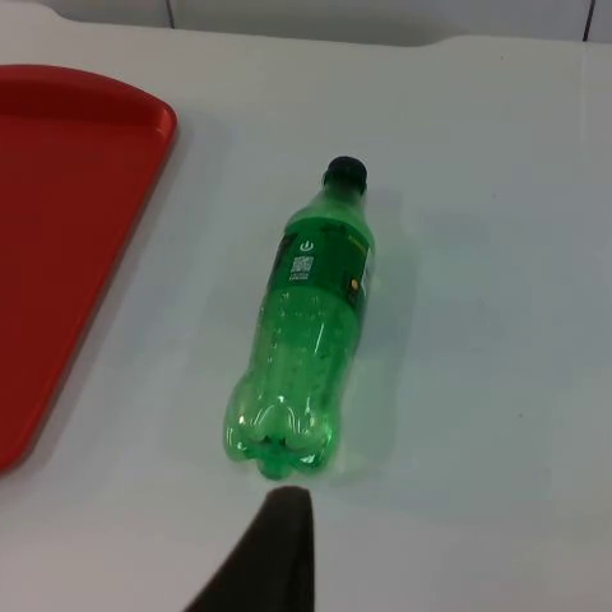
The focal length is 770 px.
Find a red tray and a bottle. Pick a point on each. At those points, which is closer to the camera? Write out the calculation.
Red tray: at (55, 152), depth ≈ 63.0 cm
Bottle: at (281, 423), depth ≈ 40.9 cm
Depths: 40.9 < 63.0
Closer to the camera: bottle
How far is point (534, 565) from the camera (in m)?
0.40
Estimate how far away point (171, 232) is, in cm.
57.0
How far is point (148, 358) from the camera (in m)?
0.49
